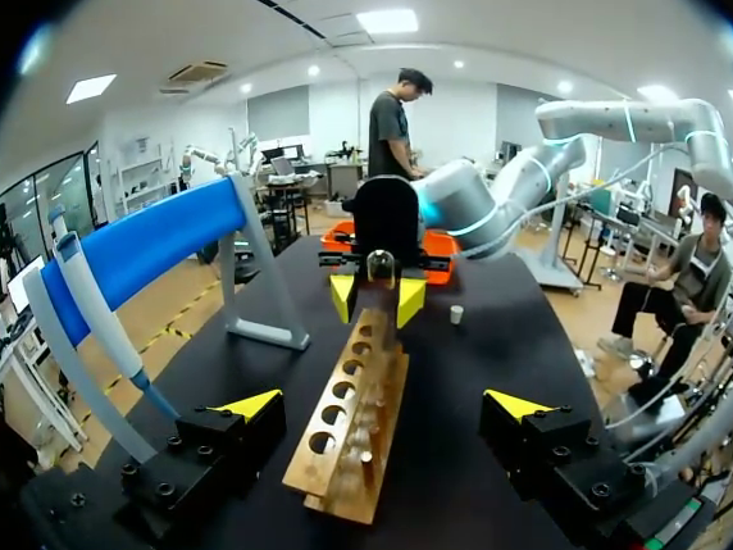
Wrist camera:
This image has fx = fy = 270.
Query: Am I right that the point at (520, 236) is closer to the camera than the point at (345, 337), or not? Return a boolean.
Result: False
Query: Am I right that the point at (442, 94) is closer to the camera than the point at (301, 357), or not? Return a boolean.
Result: False
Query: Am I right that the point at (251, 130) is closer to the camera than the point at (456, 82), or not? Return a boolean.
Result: False
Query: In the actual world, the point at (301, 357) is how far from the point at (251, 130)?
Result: Roughly 6.53 meters.
